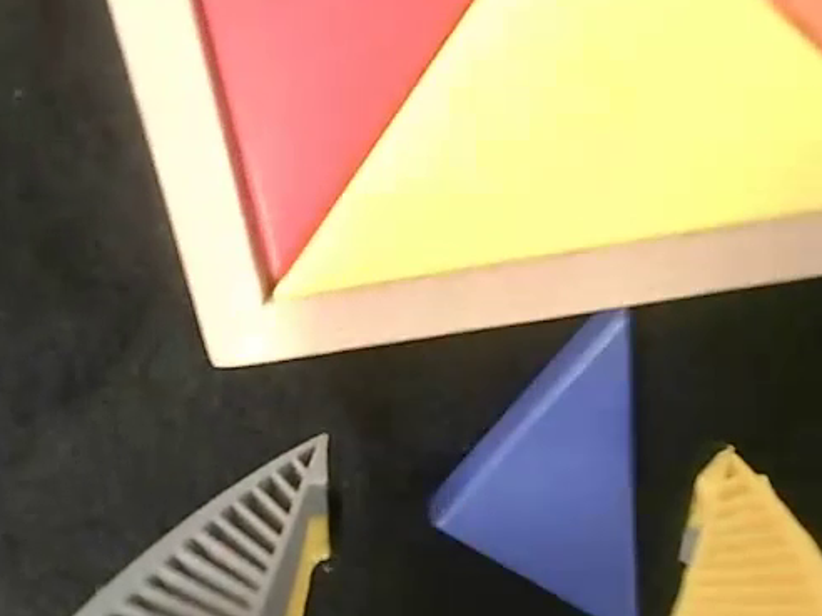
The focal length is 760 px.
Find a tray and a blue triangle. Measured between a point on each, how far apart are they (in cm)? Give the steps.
Tray: at (530, 296), depth ≈ 11.7 cm
Blue triangle: at (553, 496), depth ≈ 13.1 cm
Offset in the image plane ≈ 3.4 cm
Depth offset = 13.1 - 11.7 = 1.4 cm
Distance = √(offset in the image plane² + depth offset²) = √(3.4² + 1.4²) = 3.7 cm
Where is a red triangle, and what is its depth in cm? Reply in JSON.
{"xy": [329, 54], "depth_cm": 10.3}
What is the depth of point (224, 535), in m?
0.104
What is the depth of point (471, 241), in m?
0.113
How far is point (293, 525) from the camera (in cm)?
10.6
